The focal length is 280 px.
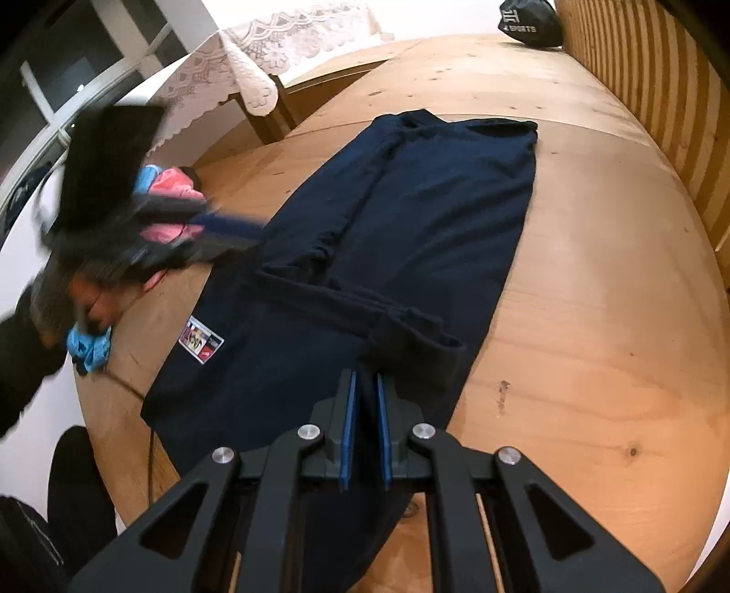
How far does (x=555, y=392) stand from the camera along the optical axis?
0.450ft

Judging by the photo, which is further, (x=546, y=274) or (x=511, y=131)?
(x=511, y=131)

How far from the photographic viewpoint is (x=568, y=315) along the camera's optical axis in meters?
0.158

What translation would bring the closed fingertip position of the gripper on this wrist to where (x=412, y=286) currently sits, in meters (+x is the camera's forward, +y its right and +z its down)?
(0.069, 0.032, -0.050)

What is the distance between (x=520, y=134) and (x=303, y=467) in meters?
0.381

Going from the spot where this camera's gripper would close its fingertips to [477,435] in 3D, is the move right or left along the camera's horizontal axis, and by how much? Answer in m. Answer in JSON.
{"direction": "right", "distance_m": 0.063}

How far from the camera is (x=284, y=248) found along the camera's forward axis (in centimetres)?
25.4

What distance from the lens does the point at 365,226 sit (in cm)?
24.5

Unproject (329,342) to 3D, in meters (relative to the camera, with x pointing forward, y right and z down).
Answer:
(0.190, -0.025, 0.025)

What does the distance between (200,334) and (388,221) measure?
20.7 centimetres

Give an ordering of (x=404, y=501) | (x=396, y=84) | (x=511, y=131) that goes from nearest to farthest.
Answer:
(x=404, y=501)
(x=511, y=131)
(x=396, y=84)

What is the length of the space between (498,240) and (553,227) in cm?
5.8

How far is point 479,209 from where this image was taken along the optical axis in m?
0.220

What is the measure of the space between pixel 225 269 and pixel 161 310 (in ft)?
0.482

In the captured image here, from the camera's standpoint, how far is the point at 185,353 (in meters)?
0.236

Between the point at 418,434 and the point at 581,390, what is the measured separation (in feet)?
0.421

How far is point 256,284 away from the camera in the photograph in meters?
0.237

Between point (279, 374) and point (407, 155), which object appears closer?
point (279, 374)

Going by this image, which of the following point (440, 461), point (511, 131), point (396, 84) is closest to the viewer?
point (440, 461)

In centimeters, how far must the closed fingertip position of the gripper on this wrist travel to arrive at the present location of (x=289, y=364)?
7.9

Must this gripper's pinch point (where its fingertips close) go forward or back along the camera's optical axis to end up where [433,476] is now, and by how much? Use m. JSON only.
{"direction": "back", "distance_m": 0.065}

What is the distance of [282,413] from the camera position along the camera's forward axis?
0.172 m

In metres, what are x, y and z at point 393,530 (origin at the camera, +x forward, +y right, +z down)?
(0.130, 0.017, 0.135)

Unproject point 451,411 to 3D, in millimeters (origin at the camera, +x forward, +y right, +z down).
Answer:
(152, 50, 62)

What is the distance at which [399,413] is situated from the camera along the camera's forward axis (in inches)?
3.67

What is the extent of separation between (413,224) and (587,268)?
15.1 centimetres

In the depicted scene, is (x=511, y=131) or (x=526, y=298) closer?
(x=526, y=298)
